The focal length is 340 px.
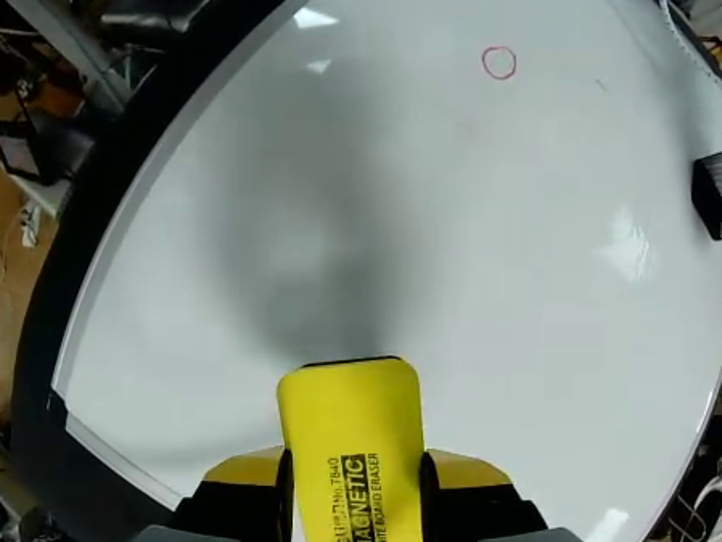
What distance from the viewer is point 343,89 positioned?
18.7 cm

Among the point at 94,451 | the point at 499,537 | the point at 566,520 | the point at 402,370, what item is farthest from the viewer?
the point at 566,520

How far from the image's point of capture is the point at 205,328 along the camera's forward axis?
17.0 cm

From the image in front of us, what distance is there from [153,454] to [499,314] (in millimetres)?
230

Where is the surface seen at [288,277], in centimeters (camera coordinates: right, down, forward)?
(-3.8, 0.3, 17.6)

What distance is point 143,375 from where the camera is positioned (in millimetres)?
164

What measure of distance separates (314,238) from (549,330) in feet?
0.503

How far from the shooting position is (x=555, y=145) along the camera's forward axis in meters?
0.200

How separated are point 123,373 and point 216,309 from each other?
0.078 m

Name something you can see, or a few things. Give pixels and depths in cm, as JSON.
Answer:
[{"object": "whiteboard", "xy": [478, 235], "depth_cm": 18.8}, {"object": "eraser", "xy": [349, 417], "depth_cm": 9.6}]

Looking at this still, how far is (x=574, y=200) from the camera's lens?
0.198 meters

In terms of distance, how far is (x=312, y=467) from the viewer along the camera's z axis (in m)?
0.092

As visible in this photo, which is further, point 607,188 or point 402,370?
point 607,188

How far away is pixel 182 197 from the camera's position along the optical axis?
0.173m

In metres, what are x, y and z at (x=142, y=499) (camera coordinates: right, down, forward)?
(-0.151, 0.151, 0.156)

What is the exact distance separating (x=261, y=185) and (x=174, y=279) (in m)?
0.071

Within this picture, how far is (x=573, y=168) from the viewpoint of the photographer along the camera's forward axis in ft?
0.656
